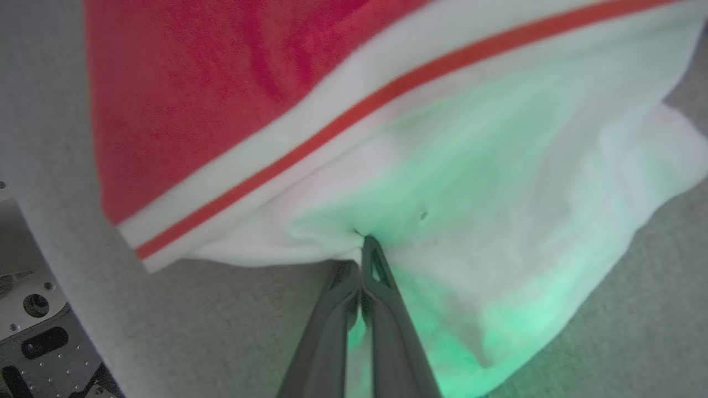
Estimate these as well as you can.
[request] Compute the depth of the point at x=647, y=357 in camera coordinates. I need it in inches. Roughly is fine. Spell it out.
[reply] Three inches
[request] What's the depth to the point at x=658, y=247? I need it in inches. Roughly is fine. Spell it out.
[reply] Three inches
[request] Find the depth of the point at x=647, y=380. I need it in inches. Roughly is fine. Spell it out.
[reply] Three inches
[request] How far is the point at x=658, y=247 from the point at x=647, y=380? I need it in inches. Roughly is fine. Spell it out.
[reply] Two inches
